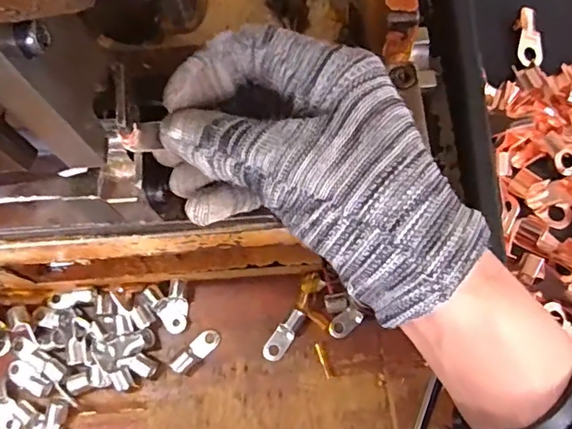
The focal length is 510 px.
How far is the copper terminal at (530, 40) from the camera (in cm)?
34.2
